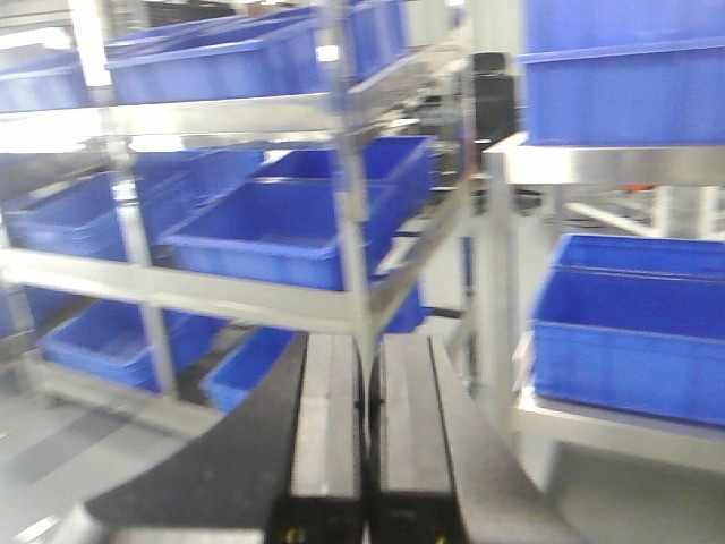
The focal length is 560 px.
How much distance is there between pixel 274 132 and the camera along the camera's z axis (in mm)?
1107

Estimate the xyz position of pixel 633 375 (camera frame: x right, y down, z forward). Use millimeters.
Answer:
(517, 238, 1036)

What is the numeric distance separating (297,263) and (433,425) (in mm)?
1107

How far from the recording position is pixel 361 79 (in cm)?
125.1

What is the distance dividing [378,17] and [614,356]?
2.923ft

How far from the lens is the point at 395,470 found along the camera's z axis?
0.247ft

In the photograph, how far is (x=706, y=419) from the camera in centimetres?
100.4

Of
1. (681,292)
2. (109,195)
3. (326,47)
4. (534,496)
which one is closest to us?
(534,496)

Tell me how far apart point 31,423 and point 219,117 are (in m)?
1.277

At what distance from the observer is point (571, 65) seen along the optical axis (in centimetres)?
90.3

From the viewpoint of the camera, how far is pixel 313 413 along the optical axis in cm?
8.6

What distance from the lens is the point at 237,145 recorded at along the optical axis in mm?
1162

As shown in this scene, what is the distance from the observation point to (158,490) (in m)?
0.063

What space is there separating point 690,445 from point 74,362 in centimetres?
158.7

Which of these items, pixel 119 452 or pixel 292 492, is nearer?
pixel 292 492

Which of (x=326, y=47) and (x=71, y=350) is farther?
(x=71, y=350)

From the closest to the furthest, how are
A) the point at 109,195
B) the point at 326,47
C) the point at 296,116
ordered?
the point at 326,47 < the point at 296,116 < the point at 109,195

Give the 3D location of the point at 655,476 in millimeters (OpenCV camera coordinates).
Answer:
(755, 575, 1405)

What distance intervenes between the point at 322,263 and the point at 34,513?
38.83 inches

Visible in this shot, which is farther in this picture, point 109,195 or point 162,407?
point 109,195

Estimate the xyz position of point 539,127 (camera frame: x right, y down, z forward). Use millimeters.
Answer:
(319, -200, 955)

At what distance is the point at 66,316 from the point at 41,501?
27.11 inches

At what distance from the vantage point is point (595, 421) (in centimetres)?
101.0
